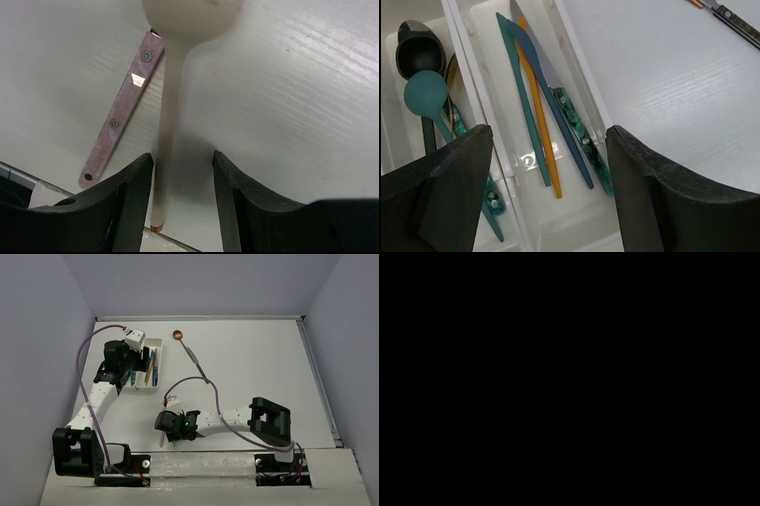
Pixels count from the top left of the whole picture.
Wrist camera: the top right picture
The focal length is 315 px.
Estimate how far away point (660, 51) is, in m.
0.335
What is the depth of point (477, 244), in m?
0.291
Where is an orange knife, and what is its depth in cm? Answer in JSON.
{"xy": [543, 130], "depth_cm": 30.6}
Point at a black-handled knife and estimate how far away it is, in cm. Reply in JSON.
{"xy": [719, 9], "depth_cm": 33.8}
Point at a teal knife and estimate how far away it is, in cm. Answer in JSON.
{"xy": [522, 98], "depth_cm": 31.3}
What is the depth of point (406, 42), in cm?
30.1
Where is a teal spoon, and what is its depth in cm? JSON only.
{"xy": [425, 94], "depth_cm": 28.3}
